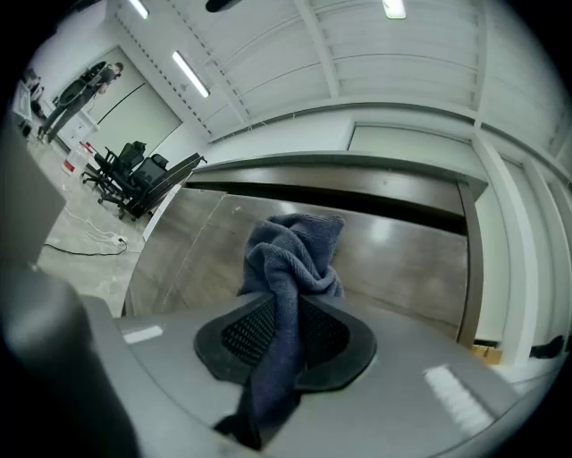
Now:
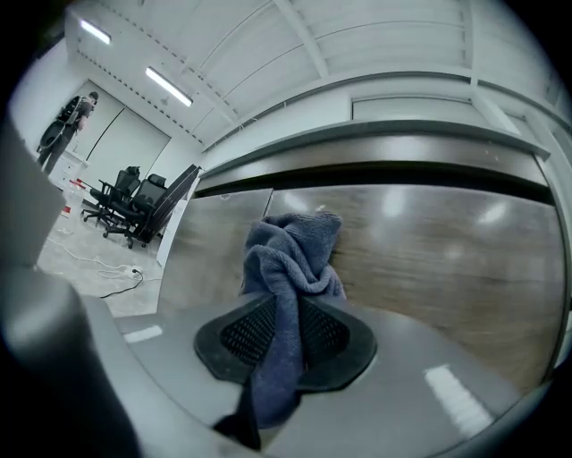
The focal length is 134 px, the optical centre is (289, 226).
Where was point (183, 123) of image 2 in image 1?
[197, 112]
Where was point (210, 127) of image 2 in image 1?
[221, 121]
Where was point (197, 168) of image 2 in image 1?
[200, 158]
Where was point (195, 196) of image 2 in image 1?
[188, 186]
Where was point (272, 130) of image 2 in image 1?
[275, 137]
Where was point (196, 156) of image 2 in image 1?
[202, 146]
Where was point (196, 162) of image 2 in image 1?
[200, 151]
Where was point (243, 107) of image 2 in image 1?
[255, 110]
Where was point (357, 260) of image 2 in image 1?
[240, 240]
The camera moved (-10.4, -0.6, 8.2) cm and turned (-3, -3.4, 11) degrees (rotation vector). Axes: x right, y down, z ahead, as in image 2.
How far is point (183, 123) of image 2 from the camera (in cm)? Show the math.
Match in image 1: (197, 112)
Lens distortion: too large to triangulate
Depth by eye ≈ 230.3 cm
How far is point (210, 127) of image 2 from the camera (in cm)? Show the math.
Match in image 1: (221, 121)
Lens distortion: too large to triangulate
Depth by eye ≈ 239.7 cm
